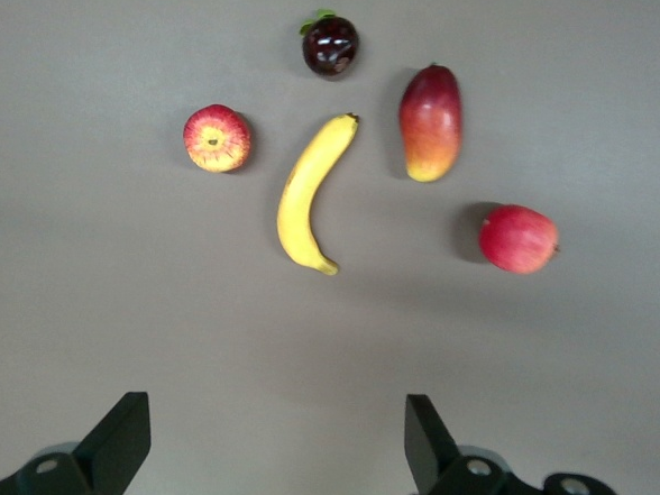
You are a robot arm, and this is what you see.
To check whether a tray fits between them, you run a ruler from the apple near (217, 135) toward the banana. Which way in the picture does it point, right or left? Answer: Right
If this photo were flipped top to bottom, would the apple appear to the left or right of the banana? Answer: Left
